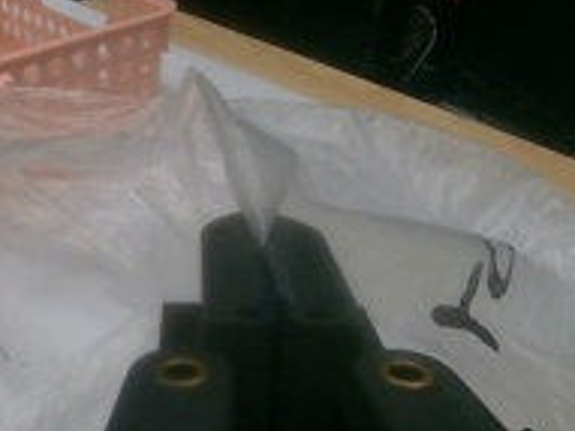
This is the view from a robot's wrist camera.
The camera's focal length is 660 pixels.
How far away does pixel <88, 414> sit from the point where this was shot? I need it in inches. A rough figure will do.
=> About 9 inches
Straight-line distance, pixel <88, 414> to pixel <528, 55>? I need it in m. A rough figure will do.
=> About 1.89 meters
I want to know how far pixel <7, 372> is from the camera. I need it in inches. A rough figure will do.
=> About 10 inches
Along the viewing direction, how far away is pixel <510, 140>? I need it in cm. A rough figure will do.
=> About 49 centimeters
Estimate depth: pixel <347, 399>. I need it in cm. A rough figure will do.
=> About 7 centimeters
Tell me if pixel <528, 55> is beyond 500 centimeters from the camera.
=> No
